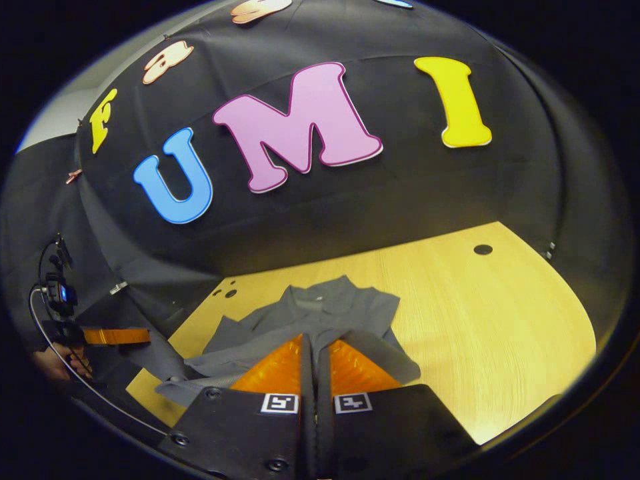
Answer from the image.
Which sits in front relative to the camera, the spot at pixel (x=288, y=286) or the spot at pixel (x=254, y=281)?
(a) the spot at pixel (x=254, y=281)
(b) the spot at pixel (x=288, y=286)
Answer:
(b) the spot at pixel (x=288, y=286)
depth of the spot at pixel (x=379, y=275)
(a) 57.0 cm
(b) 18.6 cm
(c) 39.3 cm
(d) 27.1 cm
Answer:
(a) 57.0 cm
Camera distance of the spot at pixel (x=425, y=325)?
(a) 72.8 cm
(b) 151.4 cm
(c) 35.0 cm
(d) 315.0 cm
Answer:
(c) 35.0 cm
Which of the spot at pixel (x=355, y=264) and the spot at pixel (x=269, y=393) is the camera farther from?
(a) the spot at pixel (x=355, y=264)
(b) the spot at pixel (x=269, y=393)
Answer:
(a) the spot at pixel (x=355, y=264)
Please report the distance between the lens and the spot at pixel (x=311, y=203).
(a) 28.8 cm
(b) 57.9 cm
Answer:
(b) 57.9 cm
